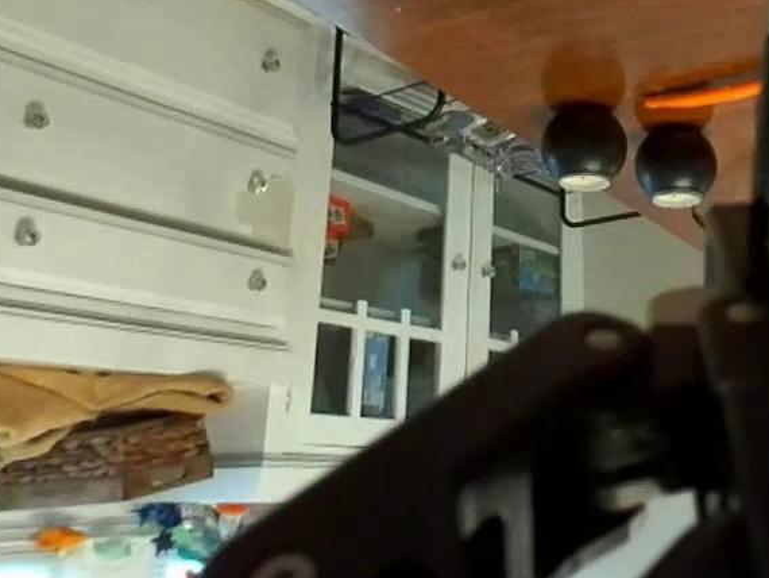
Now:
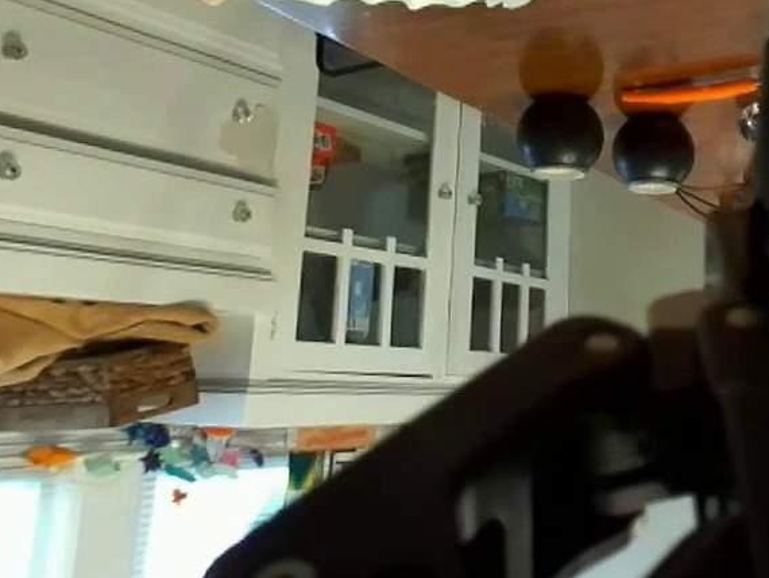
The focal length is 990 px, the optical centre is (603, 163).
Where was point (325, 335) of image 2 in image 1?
[340, 409]
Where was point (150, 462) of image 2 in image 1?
[162, 543]
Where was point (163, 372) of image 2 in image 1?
[178, 444]
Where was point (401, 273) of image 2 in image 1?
[415, 346]
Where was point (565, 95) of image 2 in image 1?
[589, 104]
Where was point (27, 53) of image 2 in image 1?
[49, 122]
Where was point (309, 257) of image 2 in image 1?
[324, 328]
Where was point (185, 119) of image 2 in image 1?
[202, 188]
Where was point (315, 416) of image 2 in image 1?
hidden
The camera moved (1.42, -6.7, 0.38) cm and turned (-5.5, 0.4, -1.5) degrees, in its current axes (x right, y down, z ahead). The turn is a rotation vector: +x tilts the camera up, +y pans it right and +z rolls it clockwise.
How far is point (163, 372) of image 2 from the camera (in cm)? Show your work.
Match in image 1: (178, 444)
Lens distortion: small
With the camera's turn undone = (178, 444) rotated by (5.5, -0.4, 1.5) degrees = (173, 333)
Parallax in y = 333 − 372 = -39 px
Pixels from centre = 333 − 163 = 170 px
Depth = (focal length × move down − pixels from centre × move ahead) / parallax = (990 × (-6.7) − 170 × 0.38) / (-39) = (-6633 − 64.6) / (-39) = -6697.6 / (-39) = 171.7 cm
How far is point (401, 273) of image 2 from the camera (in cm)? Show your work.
Match in image 1: (415, 346)
Lens distortion: small
With the camera's turn undone = (415, 346) rotated by (5.5, -0.4, 1.5) degrees = (407, 244)
Parallax in y = 244 − 273 = -29 px
Pixels from centre = 244 − 163 = 81 px
Depth = (focal length × move down − pixels from centre × move ahead) / parallax = (990 × (-6.7) − 81 × 0.38) / (-29) = (-6633 − 30.78) / (-29) = -6663.78 / (-29) = 229.8 cm
